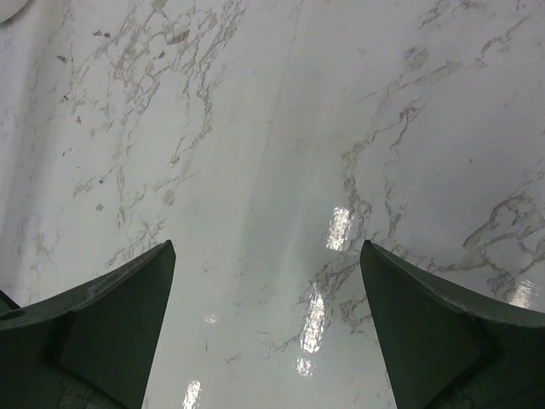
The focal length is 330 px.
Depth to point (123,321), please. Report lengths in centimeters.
9.9 centimeters
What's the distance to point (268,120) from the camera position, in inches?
8.7 inches
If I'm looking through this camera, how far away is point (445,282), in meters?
0.097 meters
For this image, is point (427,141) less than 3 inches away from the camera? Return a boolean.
false
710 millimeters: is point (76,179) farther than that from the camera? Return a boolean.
false
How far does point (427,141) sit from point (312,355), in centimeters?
13.4 centimeters
